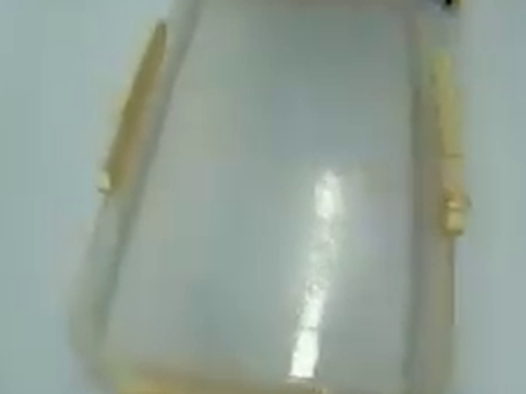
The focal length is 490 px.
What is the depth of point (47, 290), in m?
0.15
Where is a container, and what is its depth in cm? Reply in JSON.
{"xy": [263, 302], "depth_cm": 14.3}
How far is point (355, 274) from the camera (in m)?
0.14
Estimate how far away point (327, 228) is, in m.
0.15
